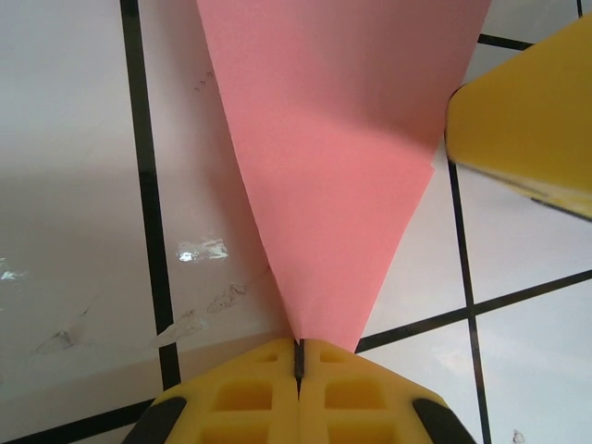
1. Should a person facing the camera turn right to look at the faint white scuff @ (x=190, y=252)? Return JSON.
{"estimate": "yes"}
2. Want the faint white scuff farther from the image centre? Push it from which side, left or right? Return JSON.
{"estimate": "right"}
